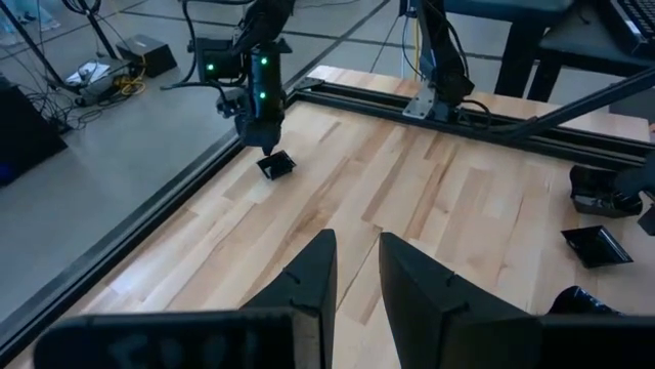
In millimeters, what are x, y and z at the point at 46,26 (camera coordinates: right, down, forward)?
(-2839, -1613, 3284)

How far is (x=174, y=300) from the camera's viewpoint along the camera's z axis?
1.591 ft

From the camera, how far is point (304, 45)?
3.205 meters

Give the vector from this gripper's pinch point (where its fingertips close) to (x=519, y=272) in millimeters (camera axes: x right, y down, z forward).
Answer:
(253, 98, 348)

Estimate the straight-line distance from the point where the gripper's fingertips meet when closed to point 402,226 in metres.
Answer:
0.441

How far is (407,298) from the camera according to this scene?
0.077 m

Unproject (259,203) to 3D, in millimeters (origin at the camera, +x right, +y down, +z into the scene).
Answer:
(-129, 29, 604)

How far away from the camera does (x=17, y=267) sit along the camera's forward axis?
1682 millimetres

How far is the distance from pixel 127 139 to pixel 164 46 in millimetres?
1176

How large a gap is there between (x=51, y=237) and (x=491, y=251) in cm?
221.6

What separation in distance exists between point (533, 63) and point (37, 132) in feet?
9.418

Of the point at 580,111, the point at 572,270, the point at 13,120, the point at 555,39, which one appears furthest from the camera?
the point at 13,120

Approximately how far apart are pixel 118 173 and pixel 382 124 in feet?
6.746

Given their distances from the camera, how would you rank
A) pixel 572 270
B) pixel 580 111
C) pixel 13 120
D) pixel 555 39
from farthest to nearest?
pixel 13 120, pixel 555 39, pixel 580 111, pixel 572 270

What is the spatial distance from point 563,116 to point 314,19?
3639 millimetres

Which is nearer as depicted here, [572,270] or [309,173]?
[572,270]

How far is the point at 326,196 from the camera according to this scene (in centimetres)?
59.9

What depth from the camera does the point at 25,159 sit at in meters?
2.209

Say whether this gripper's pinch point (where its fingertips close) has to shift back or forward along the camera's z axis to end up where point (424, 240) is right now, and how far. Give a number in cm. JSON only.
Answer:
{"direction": "forward", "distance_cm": 40.2}

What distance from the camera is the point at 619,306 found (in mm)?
410

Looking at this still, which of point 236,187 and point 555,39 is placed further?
point 555,39

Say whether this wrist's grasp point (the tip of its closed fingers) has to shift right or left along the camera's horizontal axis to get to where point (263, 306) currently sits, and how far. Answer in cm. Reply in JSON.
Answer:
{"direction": "left", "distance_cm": 2.2}

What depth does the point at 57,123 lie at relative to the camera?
8.145ft

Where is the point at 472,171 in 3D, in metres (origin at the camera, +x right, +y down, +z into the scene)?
(0.258, -0.029, 0.602)

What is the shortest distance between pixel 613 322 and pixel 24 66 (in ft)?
13.443

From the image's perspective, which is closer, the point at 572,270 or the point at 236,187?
the point at 572,270

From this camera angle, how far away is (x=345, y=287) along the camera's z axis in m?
0.472
